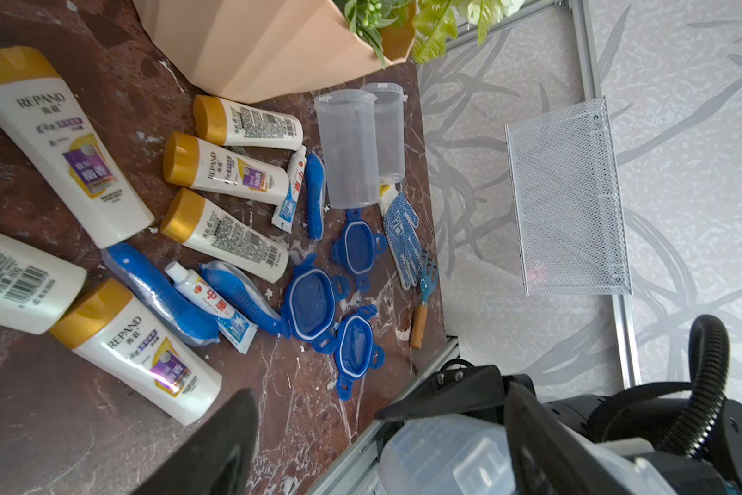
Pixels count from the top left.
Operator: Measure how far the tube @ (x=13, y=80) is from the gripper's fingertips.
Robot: 10 in from the fingertips.
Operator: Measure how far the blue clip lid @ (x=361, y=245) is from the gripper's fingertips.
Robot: 16 in from the fingertips.
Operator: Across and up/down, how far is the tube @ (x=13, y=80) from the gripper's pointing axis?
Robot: Move the gripper 8 in left and 3 in up.
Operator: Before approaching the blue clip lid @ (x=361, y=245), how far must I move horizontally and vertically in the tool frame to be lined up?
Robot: It's 1 in left and 7 in down.
